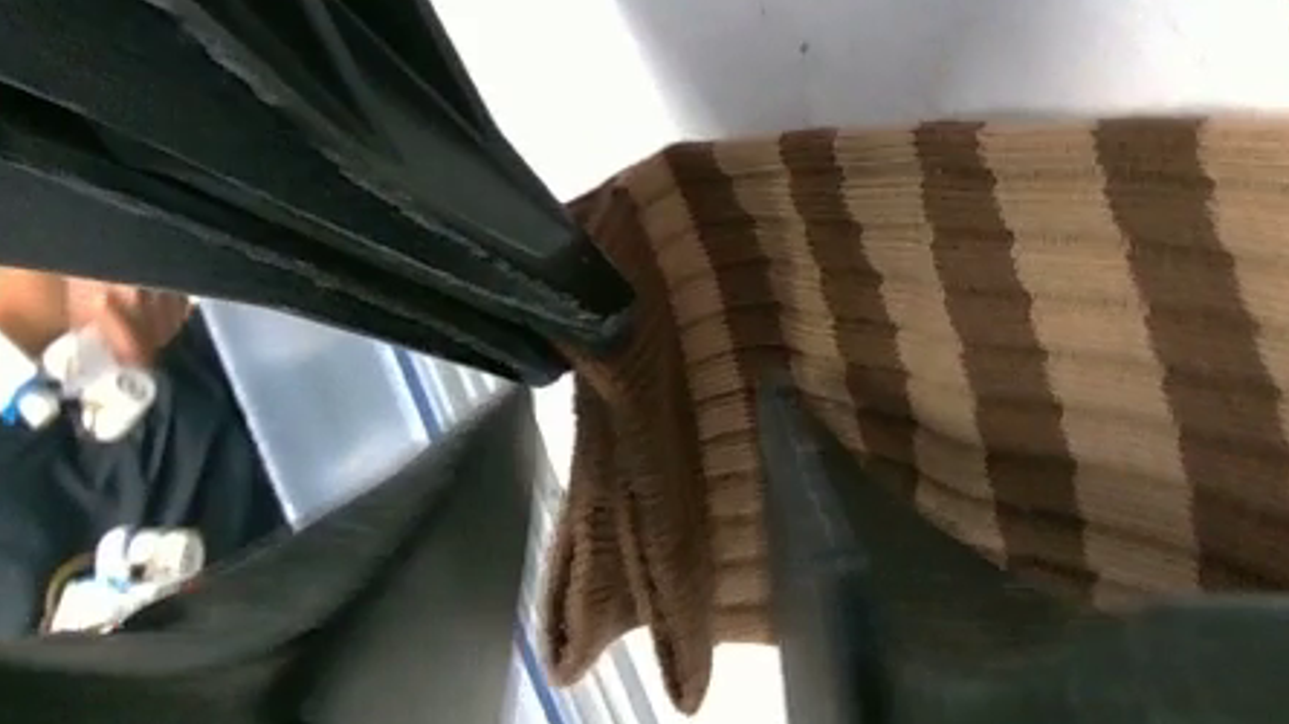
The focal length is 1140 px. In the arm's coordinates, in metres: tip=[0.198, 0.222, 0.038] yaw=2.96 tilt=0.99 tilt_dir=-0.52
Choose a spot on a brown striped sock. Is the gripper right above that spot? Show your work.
Brown striped sock: pixel (1148, 354)
Where the gripper would land: (749, 358)
Offset right in the image ≈ 0.052 m
Offset up in the image ≈ 0.032 m
Image right, in the arm's axes = (cos(yaw), sin(yaw)) = (cos(2.96), sin(2.96)) = (-0.984, 0.181)
Image up, in the arm's axes = (-sin(yaw), cos(yaw)) = (-0.181, -0.984)
Move = offset right × image right + offset up × image up = 0.052 × (-0.984, 0.181) + 0.032 × (-0.181, -0.984) = (-0.057, -0.022) m
Target = tip + move = (0.198, 0.222) + (-0.057, -0.022) = (0.141, 0.200) m
Length of the move = √((-0.057)² + (-0.022)²) = 0.061 m
Lined up (within 0.02 m)? 0.061 ≥ 0.02, so no
